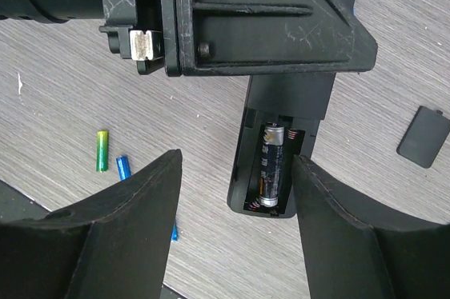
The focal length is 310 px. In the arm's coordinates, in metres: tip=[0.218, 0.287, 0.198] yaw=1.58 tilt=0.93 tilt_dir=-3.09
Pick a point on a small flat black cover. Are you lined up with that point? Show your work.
Small flat black cover: at (423, 137)
Spot straight below the gripper: (236, 160)
Gap right in the picture ≈ 0.181 m
Gap up in the picture ≈ 0.015 m
Picture right, in the arm's axes = (cos(yaw), sin(yaw)) = (cos(1.58), sin(1.58)) = (-0.009, 1.000)
Picture up, in the arm's axes = (-sin(yaw), cos(yaw)) = (-1.000, -0.009)
Move = gap right × picture right + gap up × picture up = 0.181 × (-0.009, 1.000) + 0.015 × (-1.000, -0.009) = (-0.017, 0.181) m
Goal = tip + move = (0.218, 0.287) + (-0.017, 0.181) = (0.201, 0.468) m
Length of the move = √((-0.017)² + 0.181²) = 0.182 m
Lined up (within 0.02 m)? 0.182 ≥ 0.02, so no
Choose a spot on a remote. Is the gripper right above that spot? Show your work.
Remote: at (260, 112)
Spot straight below the gripper: (236, 160)
Gap right in the picture ≈ 0.011 m
Gap up in the picture ≈ 0.023 m
Picture right, in the arm's axes = (cos(yaw), sin(yaw)) = (cos(1.58), sin(1.58)) = (-0.009, 1.000)
Picture up, in the arm's axes = (-sin(yaw), cos(yaw)) = (-1.000, -0.009)
Move = gap right × picture right + gap up × picture up = 0.011 × (-0.009, 1.000) + 0.023 × (-1.000, -0.009) = (-0.023, 0.011) m
Goal = tip + move = (0.218, 0.287) + (-0.023, 0.011) = (0.195, 0.298) m
Length of the move = √((-0.023)² + 0.011²) = 0.025 m
Lined up (within 0.02 m)? 0.025 ≥ 0.02, so no
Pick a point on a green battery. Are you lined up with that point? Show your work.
Green battery: at (101, 150)
Spot straight below the gripper: (236, 160)
Gap right in the picture ≈ -0.153 m
Gap up in the picture ≈ -0.003 m
Picture right, in the arm's axes = (cos(yaw), sin(yaw)) = (cos(1.58), sin(1.58)) = (-0.009, 1.000)
Picture up, in the arm's axes = (-sin(yaw), cos(yaw)) = (-1.000, -0.009)
Move = gap right × picture right + gap up × picture up = -0.153 × (-0.009, 1.000) + (-0.003) × (-1.000, -0.009) = (0.004, -0.153) m
Goal = tip + move = (0.218, 0.287) + (0.004, -0.153) = (0.222, 0.134) m
Length of the move = √(0.004² + (-0.153)²) = 0.153 m
Lined up (within 0.02 m)? 0.153 ≥ 0.02, so no
